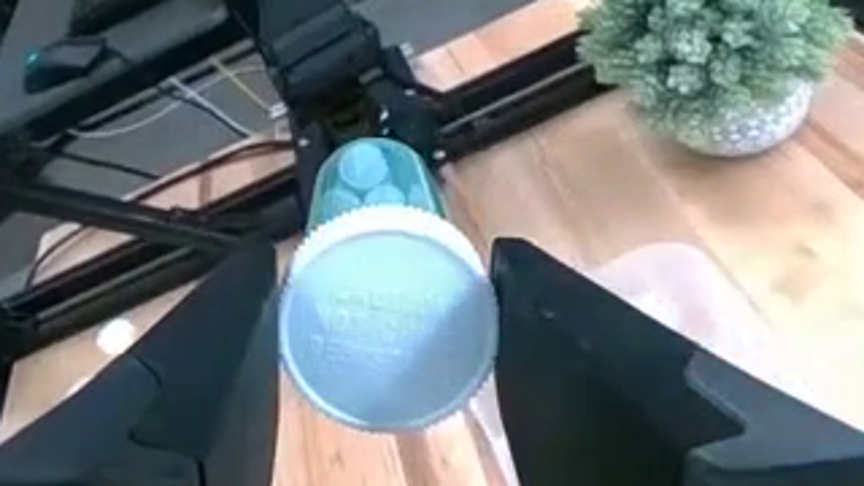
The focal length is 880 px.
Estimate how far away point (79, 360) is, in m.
0.717
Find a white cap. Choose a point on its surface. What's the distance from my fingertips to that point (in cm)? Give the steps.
Where the fingertips would meet: at (397, 274), depth ≈ 10.9 cm
White cap: at (387, 328), depth ≈ 9.9 cm
Ahead = object depth - fingertip depth = 9.9 - 10.9 = -1.0 cm
Right of the fingertips ≈ -0.2 cm
Down from the fingertips ≈ 0.4 cm
Total distance = √(ahead² + right² + down²) = √((-1.0)² + (-0.2)² + 0.4²) = 1.1 cm
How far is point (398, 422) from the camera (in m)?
0.101
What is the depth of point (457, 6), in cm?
271.4
